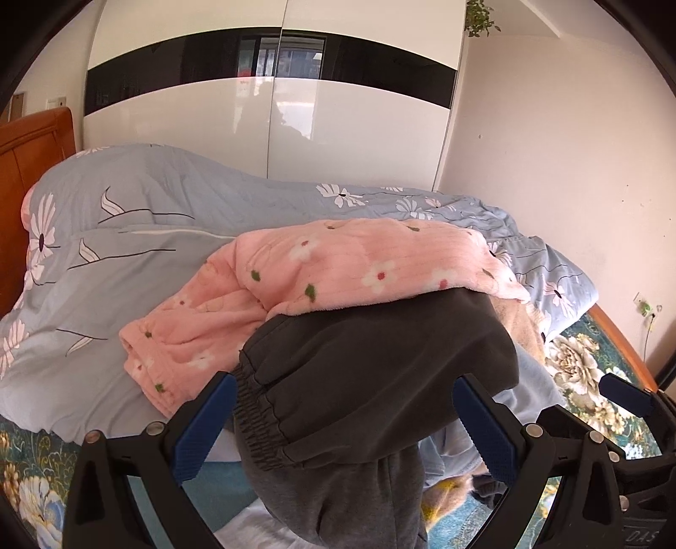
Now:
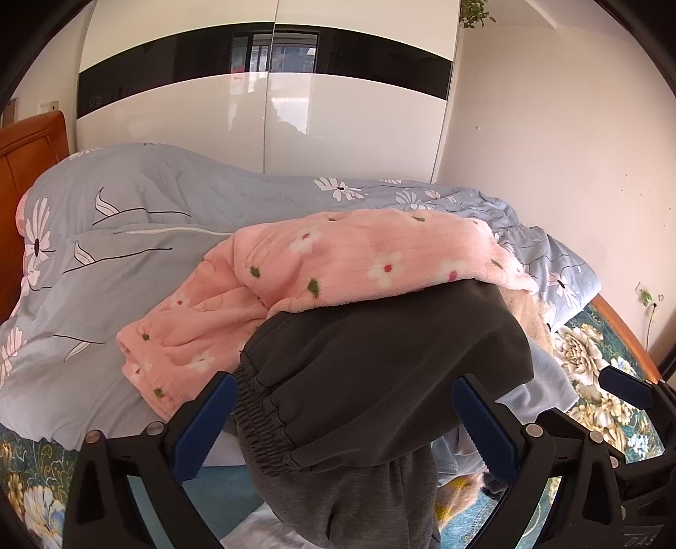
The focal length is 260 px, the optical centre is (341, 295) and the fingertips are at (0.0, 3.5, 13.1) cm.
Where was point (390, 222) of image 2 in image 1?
[386, 231]
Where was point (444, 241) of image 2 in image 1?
[437, 250]
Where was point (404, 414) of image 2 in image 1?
[392, 413]
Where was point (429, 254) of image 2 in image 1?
[422, 263]
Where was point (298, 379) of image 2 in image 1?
[293, 378]
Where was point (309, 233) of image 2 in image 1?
[308, 240]
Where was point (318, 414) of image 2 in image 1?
[311, 411]
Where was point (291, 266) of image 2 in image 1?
[290, 272]
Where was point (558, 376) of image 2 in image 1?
[546, 383]
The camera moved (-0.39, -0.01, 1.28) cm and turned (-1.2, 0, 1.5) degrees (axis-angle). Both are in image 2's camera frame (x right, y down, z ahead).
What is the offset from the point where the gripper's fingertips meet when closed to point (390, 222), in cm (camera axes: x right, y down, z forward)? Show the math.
In image 1: (386, 231)
Lens distortion: small
With the camera's turn undone = (386, 231) rotated by (1.2, 0, -1.5) degrees = (384, 224)
Disparity in x = 384 - 390 = -6 px, too small to triangulate
Depth ~ 25.1 cm
Right of the camera ~ 4.8 cm
Down from the camera ~ -7.4 cm
Offset = (right, down, depth) - fingertips = (4.8, -7.4, 25.1) - (0.0, 3.5, 13.1) = (4.8, -10.9, 12.0) cm
Between the fingers? no
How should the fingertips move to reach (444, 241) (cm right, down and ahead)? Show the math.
In image 1: (437, 250)
Lens distortion: small
With the camera's turn undone = (437, 250) rotated by (1.2, 0, -1.5) degrees = (436, 242)
Disparity in x = 436 - 444 = -8 px, too small to triangulate
Depth ~ 22.9 cm
Right of the camera ~ 9.7 cm
Down from the camera ~ -5.2 cm
Offset = (right, down, depth) - fingertips = (9.7, -5.2, 22.9) - (0.0, 3.5, 13.1) = (9.7, -8.7, 9.8) cm
Between the fingers? no
